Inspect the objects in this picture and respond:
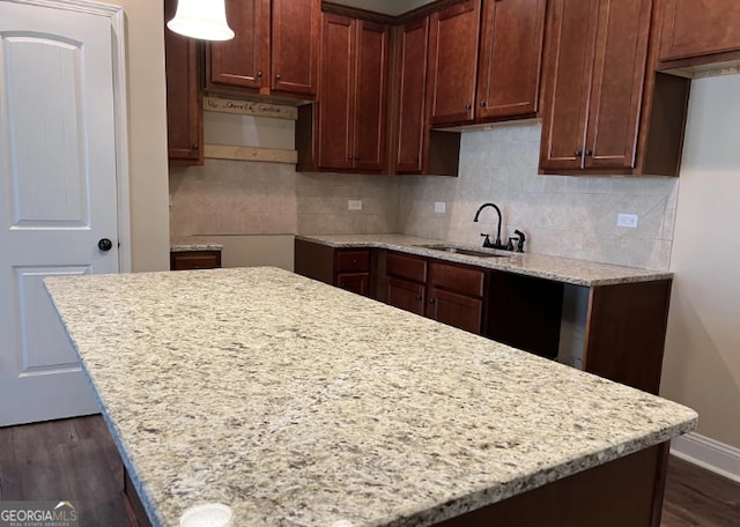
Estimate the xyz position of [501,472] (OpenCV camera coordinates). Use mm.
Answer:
(175, 279, 715)

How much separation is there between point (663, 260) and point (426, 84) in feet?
6.79

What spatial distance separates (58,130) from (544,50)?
2709 mm

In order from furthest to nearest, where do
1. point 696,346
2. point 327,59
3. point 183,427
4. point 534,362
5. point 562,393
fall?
point 327,59 > point 696,346 > point 534,362 > point 562,393 > point 183,427

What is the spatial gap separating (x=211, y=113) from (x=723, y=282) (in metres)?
3.37

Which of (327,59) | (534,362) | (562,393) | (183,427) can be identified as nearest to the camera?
(183,427)

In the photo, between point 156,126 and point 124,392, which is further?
point 156,126

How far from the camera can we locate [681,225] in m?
2.79

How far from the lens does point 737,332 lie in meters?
2.60

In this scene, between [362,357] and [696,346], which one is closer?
[362,357]

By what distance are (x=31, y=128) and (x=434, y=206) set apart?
112 inches

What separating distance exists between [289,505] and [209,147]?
3653 millimetres

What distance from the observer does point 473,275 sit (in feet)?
10.4

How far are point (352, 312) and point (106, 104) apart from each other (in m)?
2.13

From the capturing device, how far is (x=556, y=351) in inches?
137

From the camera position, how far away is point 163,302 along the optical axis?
64.7 inches

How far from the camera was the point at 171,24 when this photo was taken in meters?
1.99

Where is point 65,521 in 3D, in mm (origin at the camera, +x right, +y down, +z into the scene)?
(-1038, 880, 1825)

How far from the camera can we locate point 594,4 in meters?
2.80

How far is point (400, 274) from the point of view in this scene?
12.5ft

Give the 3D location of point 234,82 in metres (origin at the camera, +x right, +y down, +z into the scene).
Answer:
(-0.91, -1.21, 3.57)

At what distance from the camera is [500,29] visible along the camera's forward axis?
132 inches

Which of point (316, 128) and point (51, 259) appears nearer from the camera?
point (51, 259)
